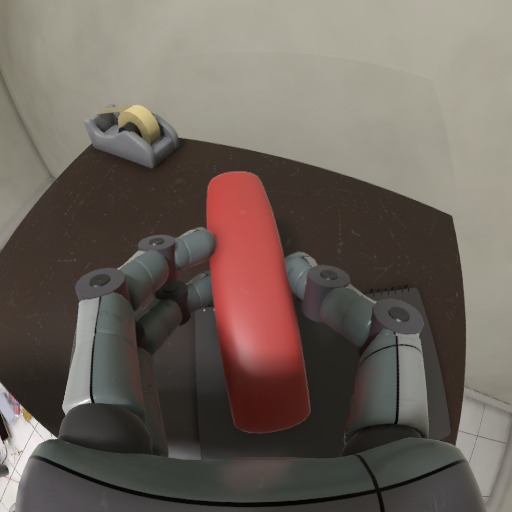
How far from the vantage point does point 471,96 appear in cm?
20.4

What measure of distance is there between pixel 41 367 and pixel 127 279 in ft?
0.696

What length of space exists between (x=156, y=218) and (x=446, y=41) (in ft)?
1.337

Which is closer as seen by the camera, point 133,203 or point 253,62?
point 133,203

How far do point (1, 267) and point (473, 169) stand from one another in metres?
0.669

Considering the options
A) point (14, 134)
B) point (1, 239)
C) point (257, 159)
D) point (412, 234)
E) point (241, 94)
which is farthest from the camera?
point (1, 239)

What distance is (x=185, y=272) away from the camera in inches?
9.24

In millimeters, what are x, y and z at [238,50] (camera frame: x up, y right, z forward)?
(322, -27, 319)

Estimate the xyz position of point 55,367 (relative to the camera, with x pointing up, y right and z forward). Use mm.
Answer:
(-103, -186, 175)

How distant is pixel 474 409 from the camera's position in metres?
0.766

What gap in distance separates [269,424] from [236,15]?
1.512 ft

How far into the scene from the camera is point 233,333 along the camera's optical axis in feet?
0.337

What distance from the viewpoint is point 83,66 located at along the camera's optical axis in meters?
0.461

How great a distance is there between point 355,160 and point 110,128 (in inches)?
15.77

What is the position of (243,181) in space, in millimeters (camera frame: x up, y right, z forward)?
(42, -7, 144)

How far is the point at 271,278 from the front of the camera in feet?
0.370

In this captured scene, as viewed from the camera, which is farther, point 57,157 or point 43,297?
point 57,157

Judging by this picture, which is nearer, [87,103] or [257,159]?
[257,159]

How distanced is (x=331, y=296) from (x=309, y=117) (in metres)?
0.363

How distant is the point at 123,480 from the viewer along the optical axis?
0.022 meters

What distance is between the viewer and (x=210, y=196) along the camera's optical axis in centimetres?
13.9

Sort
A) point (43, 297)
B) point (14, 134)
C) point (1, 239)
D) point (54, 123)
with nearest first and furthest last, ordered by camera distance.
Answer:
point (43, 297)
point (54, 123)
point (14, 134)
point (1, 239)

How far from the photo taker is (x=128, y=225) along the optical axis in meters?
0.261
